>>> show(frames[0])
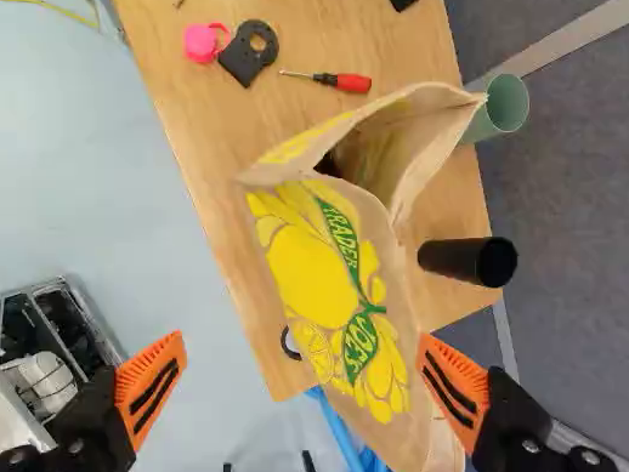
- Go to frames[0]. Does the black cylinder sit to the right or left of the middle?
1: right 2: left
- 1: right
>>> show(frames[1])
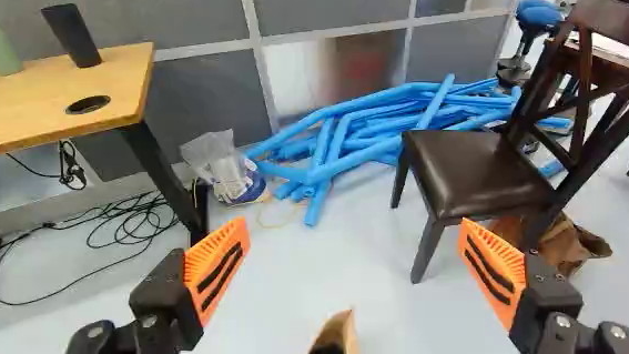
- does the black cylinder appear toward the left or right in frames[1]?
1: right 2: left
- 2: left
